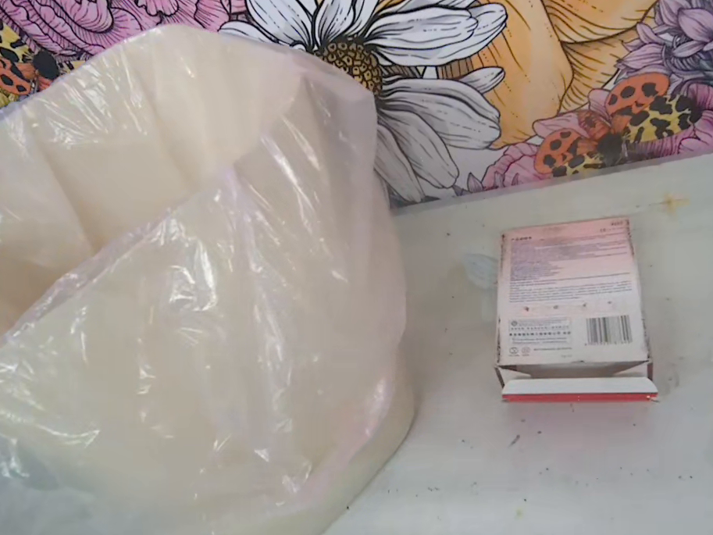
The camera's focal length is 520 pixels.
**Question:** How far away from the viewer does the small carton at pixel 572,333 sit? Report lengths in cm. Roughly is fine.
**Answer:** The small carton at pixel 572,333 sits about 37 centimeters away.

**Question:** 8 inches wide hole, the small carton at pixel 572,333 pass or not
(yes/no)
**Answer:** yes

